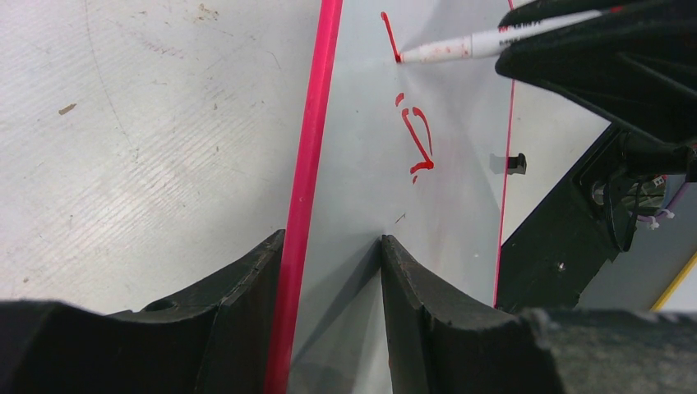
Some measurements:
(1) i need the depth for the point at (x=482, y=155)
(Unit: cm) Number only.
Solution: 27.7
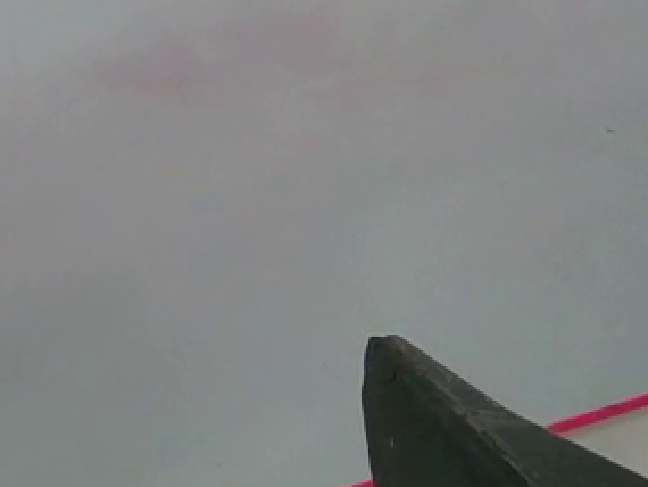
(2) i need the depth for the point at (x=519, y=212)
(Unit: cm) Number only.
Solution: 40.9
